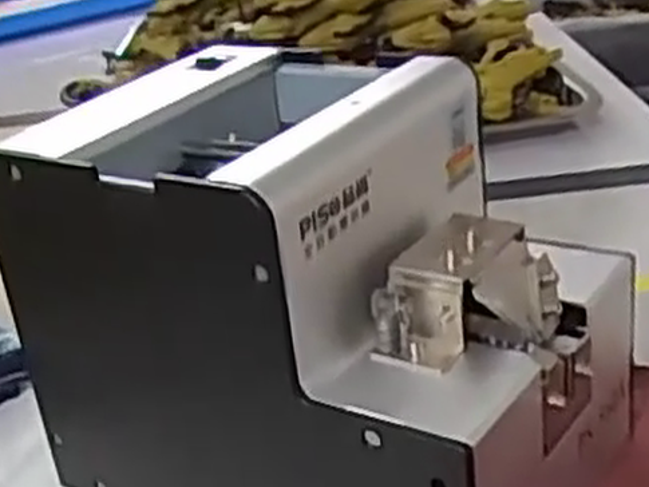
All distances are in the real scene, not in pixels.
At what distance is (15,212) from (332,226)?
11.3 centimetres

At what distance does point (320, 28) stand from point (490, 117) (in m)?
0.123

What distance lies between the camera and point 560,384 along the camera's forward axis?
321mm

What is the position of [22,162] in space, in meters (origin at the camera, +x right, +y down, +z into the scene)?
(-0.096, -0.026, 0.332)

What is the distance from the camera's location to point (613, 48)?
4.277 feet

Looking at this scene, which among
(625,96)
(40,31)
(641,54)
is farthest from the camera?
(641,54)

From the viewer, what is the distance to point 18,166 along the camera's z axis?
0.333 m

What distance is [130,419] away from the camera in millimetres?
373

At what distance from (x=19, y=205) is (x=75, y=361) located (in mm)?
64

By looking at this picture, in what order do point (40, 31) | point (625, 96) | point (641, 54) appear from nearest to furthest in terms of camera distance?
point (625, 96)
point (40, 31)
point (641, 54)

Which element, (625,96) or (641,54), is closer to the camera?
(625,96)

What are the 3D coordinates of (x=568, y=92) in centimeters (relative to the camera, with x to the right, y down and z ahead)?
(16.3, -10.0, 71.9)

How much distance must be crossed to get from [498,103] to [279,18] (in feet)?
0.491

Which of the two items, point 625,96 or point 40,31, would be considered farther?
point 40,31

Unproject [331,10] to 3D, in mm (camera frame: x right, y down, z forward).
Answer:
(4, -151, 694)

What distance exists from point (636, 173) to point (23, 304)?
0.394m

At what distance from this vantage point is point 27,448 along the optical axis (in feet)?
1.417

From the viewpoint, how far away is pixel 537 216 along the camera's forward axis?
0.609 meters

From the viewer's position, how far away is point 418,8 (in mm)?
720

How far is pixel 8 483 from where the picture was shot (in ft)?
1.374

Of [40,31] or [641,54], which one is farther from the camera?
[641,54]

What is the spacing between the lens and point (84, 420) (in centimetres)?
38.4

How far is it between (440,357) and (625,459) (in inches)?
3.88
